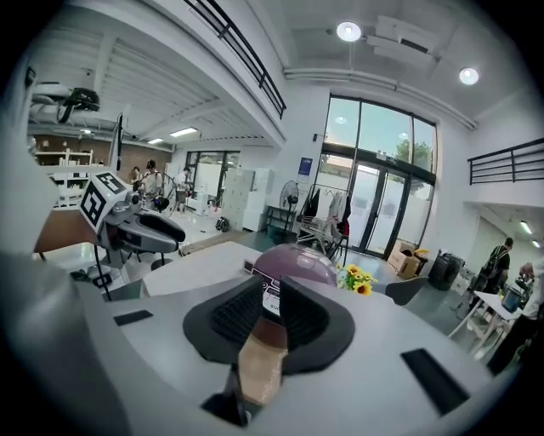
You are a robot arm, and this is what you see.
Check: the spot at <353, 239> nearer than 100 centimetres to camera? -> No
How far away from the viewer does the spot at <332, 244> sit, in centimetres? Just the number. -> 290.5
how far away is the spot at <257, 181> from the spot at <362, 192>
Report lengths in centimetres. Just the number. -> 283.7
